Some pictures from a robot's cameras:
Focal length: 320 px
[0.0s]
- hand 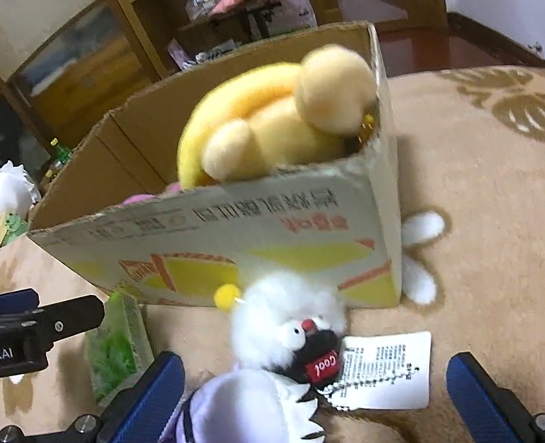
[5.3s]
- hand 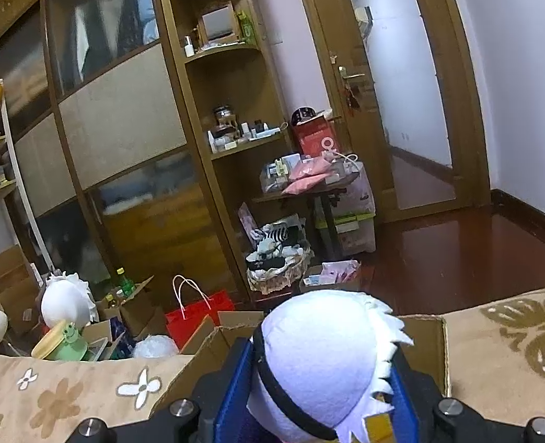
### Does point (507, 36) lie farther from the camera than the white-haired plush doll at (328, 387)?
yep

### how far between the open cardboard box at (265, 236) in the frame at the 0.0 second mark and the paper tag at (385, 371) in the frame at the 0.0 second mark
approximately 9.0 cm

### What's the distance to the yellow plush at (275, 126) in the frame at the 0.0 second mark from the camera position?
approximately 10.1 cm

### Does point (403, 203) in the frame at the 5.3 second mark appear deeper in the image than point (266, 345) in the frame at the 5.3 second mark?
yep

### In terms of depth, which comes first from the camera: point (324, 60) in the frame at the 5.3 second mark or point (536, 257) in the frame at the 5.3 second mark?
point (536, 257) in the frame at the 5.3 second mark

